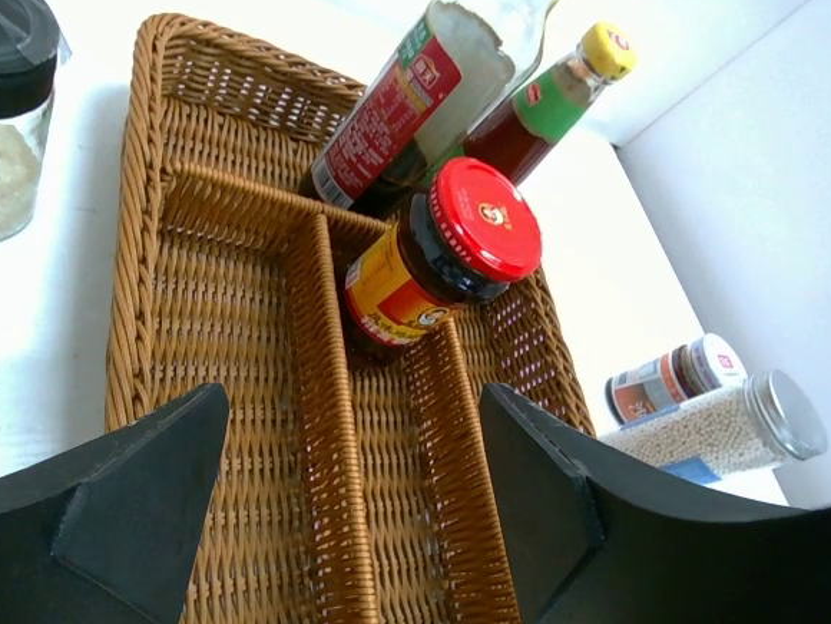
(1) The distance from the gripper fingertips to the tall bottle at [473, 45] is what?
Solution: 21.0 centimetres
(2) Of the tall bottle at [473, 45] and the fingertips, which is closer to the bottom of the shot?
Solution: The fingertips
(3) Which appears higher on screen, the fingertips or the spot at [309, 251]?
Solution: The spot at [309, 251]
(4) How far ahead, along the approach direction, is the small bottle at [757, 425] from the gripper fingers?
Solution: 9.4 centimetres
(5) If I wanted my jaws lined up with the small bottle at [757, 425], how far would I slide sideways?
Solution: Right by 24.8 centimetres
